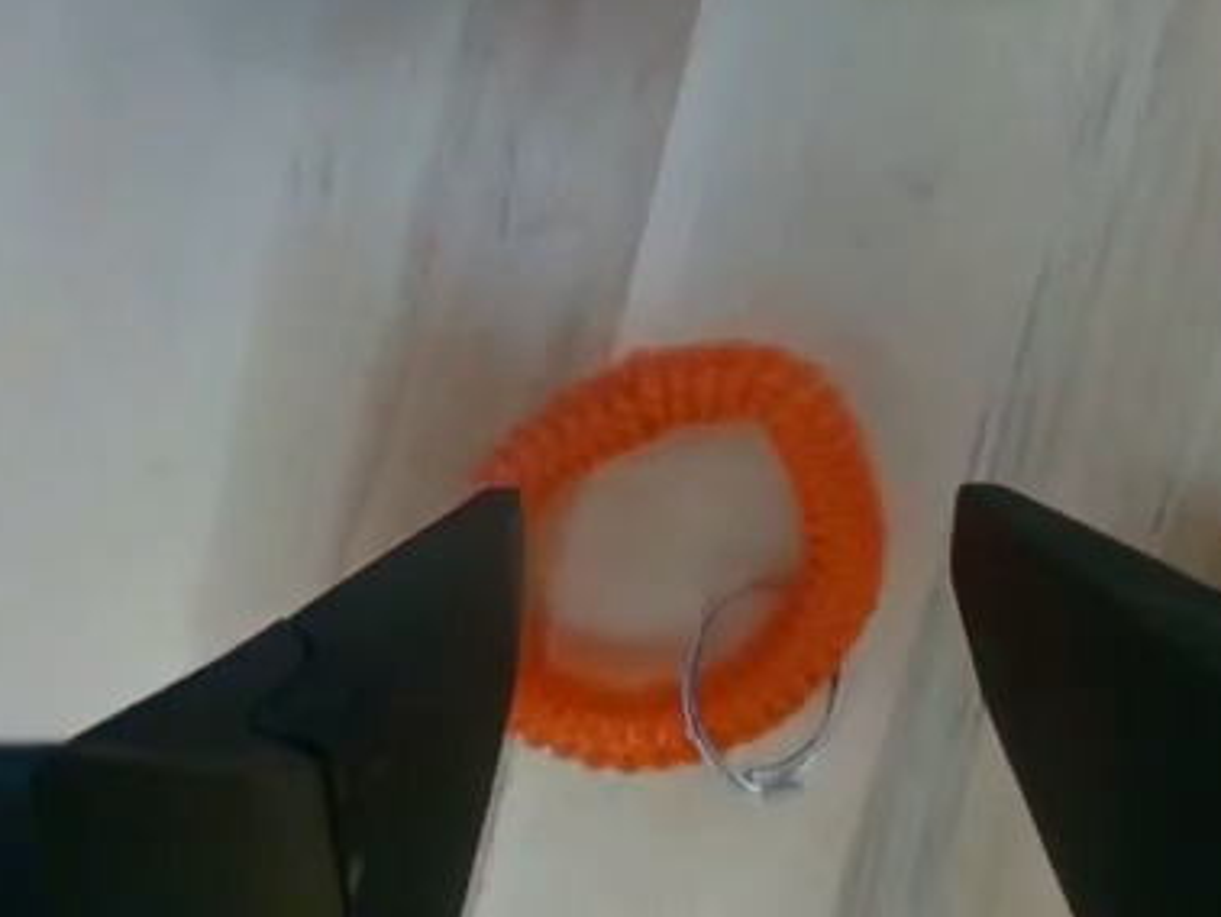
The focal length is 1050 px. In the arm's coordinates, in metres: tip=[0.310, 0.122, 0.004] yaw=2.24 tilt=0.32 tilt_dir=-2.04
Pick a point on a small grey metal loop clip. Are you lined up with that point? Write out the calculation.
Small grey metal loop clip: at (744, 721)
Where the gripper would land: (758, 505)
Error right in the image: about -0.001 m
Error up in the image: about -0.025 m
Image right, in the arm's axes = (cos(yaw), sin(yaw)) = (cos(2.24), sin(2.24)) = (-0.620, 0.784)
Image up, in the arm's axes = (-sin(yaw), cos(yaw)) = (-0.784, -0.620)
Move = error right * image right + error up * image up = -0.001 * (-0.620, 0.784) + (-0.025) * (-0.784, -0.620) = (0.020, 0.015) m
New position = tip + move = (0.310, 0.122) + (0.020, 0.015) = (0.330, 0.137) m
Distance to move = sqrt(0.020^2 + 0.015^2) = 0.025 m
Lined up (within 0.02 m)? 0.025 >= 0.02, so no
